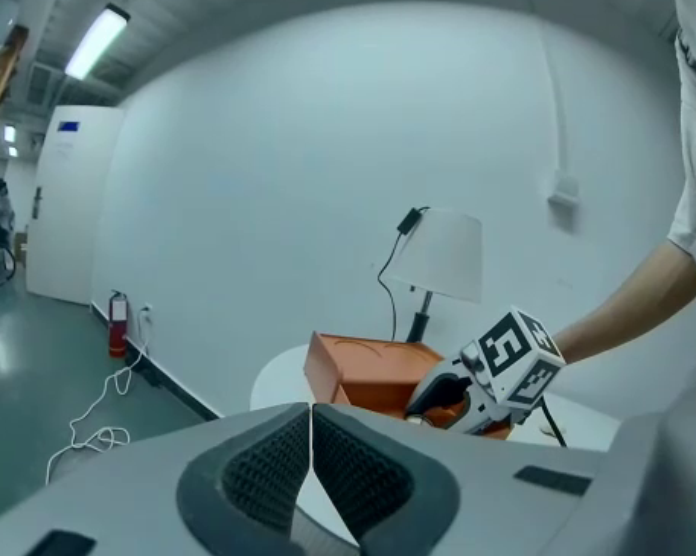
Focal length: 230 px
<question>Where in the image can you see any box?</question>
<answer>(375, 369)</answer>
